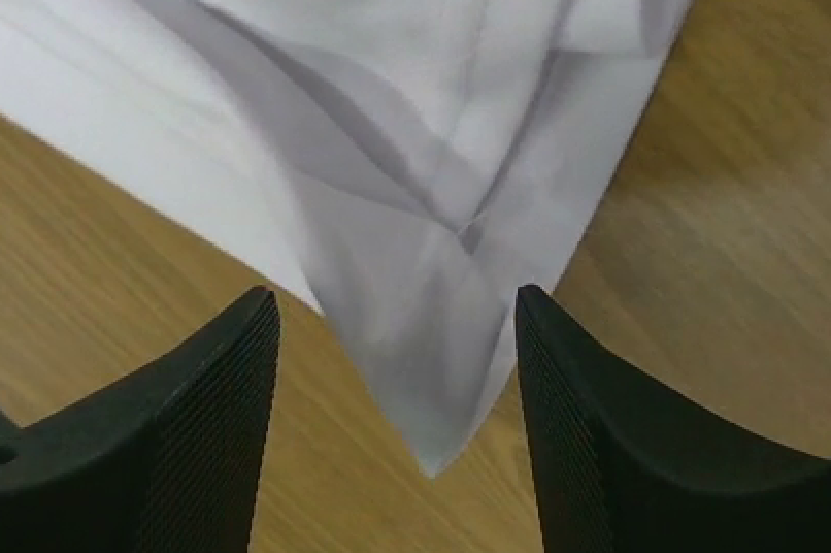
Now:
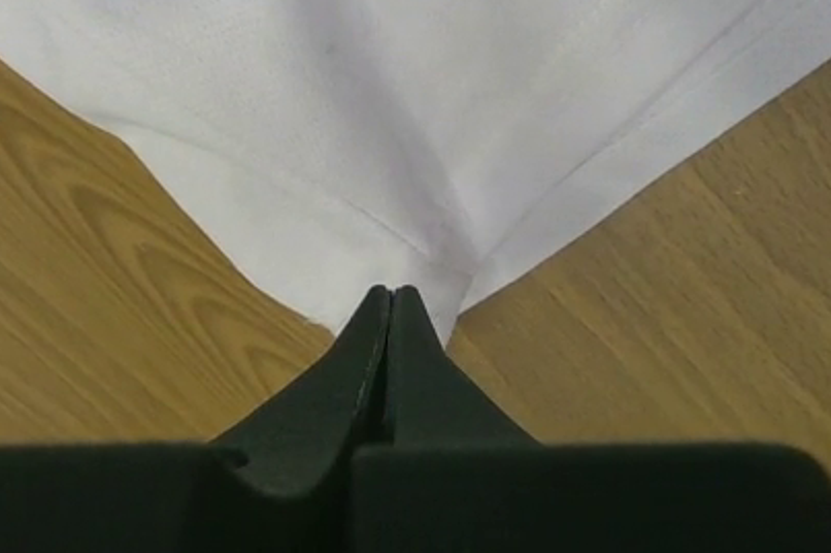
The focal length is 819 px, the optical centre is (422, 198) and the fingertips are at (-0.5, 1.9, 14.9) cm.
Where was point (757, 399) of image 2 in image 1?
out of view
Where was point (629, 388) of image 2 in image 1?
[822, 368]
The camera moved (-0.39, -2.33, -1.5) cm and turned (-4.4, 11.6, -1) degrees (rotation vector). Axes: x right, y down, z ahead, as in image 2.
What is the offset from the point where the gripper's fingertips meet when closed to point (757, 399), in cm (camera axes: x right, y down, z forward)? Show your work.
Match in image 1: out of view, so can't triangulate
Depth ≈ 19.0 cm
Right of the camera = (x - centre x) * depth / focal length = (757 - 422) * 19.0 / 819 = 7.8 cm
Down from the camera = (y - centre y) * depth / focal length = (399 - 198) * 19.0 / 819 = 4.7 cm
From the fingertips = (right, down, depth) - fingertips = (7.8, 4.7, 19.0) - (-0.5, 1.9, 14.9) = (8.3, 2.8, 4.1) cm
Between the fingers? no
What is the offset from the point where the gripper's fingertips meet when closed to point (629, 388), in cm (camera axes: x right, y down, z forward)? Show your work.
Match in image 1: (822, 368)
Lens distortion: small
With the camera's turn undone = (822, 368) rotated by (4.4, -11.6, 1) degrees = (627, 298)
Shift in y = 298 - 388 = -90 px
Pixels from centre = 298 - 198 = 100 px
Depth = (focal length * move down - pixels from centre * move ahead) / shift = (819 * (-2.33) - 100 * (-1.5)) / (-90) = (-1908.27 - (-150)) / (-90) = -1758.27 / (-90) = 19.5 cm
Right of the camera = (x - centre x) * depth / focal length = (629 - 422) * 19.5 / 819 = 4.9 cm
Down from the camera = (y - centre y) * depth / focal length = (388 - 198) * 19.5 / 819 = 4.5 cm
From the fingertips = (right, down, depth) - fingertips = (4.9, 4.5, 19.5) - (-0.5, 1.9, 14.9) = (5.4, 2.6, 4.6) cm
Between the fingers? no
